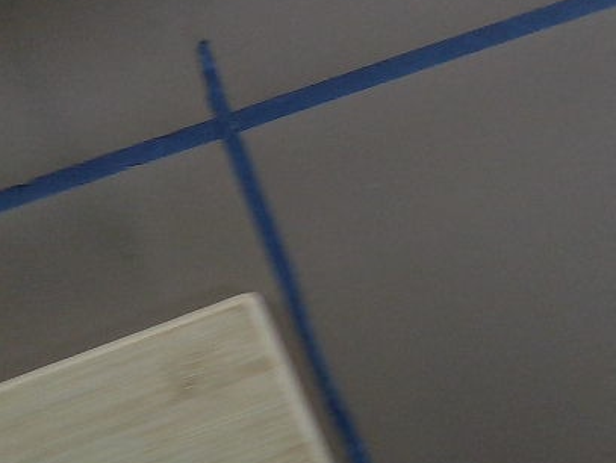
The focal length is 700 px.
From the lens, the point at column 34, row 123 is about 33.3 centimeters away.
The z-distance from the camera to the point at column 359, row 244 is 33.1 centimeters.
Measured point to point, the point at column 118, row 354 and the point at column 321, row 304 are 9.5 centimeters apart.
